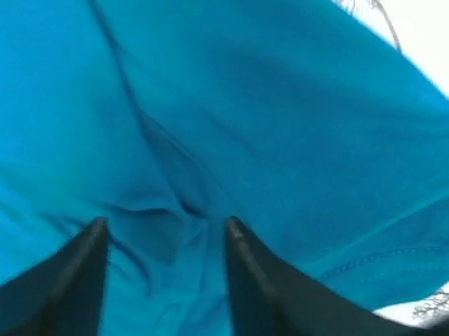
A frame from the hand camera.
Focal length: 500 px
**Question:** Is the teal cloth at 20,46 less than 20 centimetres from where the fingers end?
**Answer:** yes

